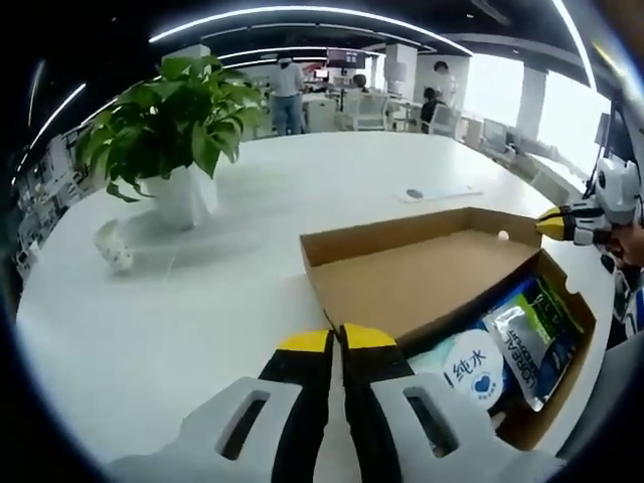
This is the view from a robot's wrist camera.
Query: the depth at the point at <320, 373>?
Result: 68 mm.
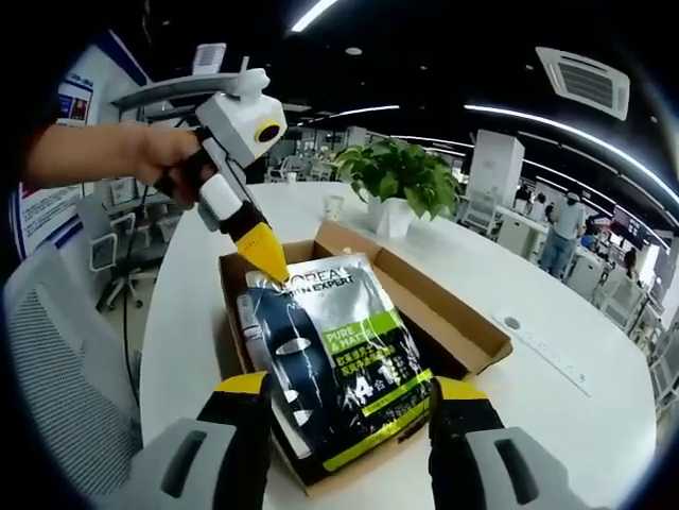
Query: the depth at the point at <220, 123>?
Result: 127 mm.
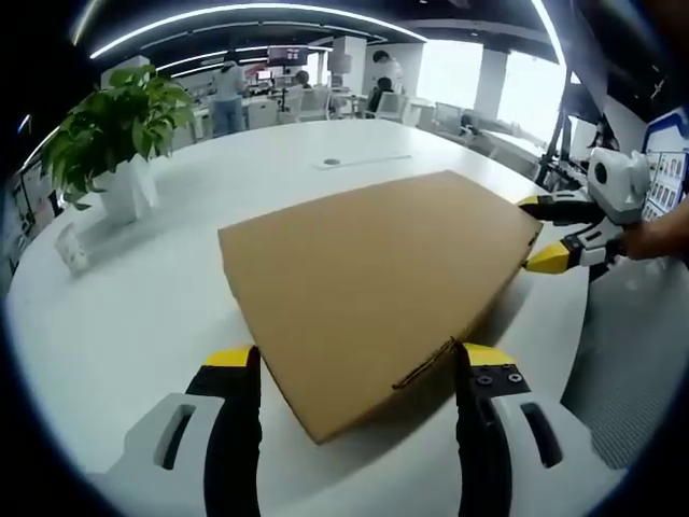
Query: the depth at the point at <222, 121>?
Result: 2018 mm.
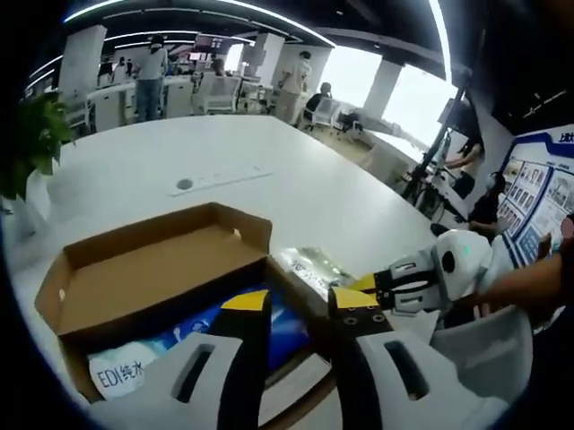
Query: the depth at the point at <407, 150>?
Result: 2119 mm.
